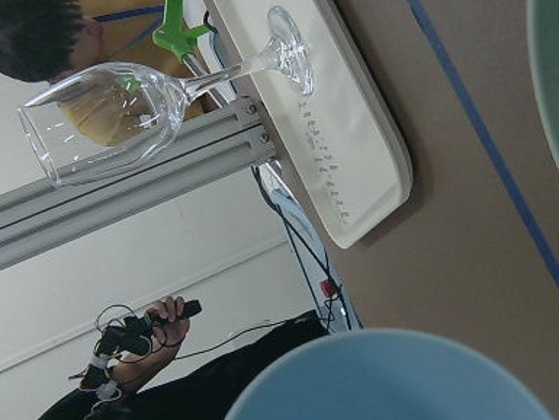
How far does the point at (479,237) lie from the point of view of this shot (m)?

0.352 meters

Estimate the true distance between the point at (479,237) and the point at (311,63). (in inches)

7.7 inches

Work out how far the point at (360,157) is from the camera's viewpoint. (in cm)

46.9 centimeters

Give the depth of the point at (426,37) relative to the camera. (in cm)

32.0 centimeters

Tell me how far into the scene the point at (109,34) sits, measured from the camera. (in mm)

1568 millimeters

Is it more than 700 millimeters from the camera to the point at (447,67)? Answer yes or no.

no

